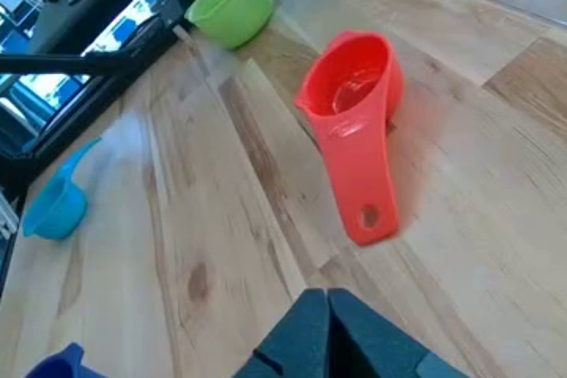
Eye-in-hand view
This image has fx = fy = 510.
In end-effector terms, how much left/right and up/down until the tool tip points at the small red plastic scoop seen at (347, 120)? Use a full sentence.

Pointing the fingers straight at the small red plastic scoop seen at (347, 120) calls for a shift of 2.5 cm to the right and 1.0 cm up.

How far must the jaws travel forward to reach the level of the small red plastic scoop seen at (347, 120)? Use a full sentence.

In the pointing direction, the distance still to close between the jaws and the small red plastic scoop seen at (347, 120) is 18.3 cm.

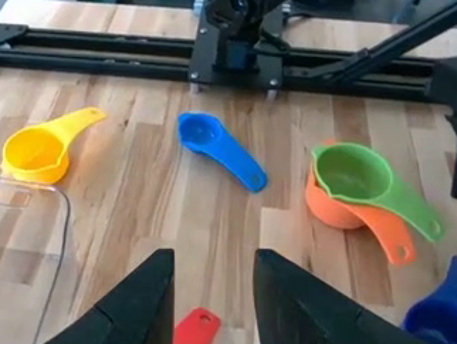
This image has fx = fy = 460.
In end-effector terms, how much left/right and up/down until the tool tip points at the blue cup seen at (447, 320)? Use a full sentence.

Pointing the fingers straight at the blue cup seen at (447, 320) calls for a shift of 22.7 cm to the right and 18.8 cm down.

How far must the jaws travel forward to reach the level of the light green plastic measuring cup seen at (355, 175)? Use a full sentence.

In the pointing direction, the distance still to close between the jaws and the light green plastic measuring cup seen at (355, 175) is 38.1 cm.

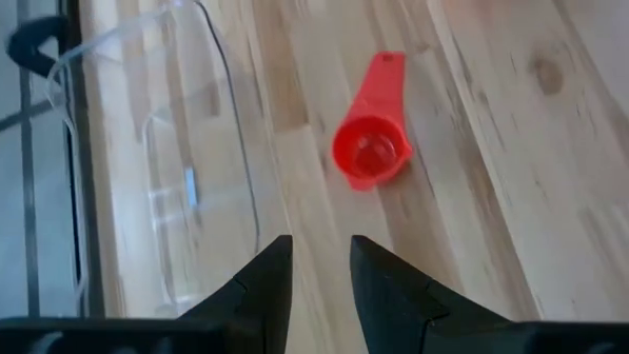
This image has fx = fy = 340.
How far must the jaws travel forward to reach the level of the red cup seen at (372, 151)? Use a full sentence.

In the pointing direction, the distance still to close between the jaws and the red cup seen at (372, 151) is 20.0 cm.

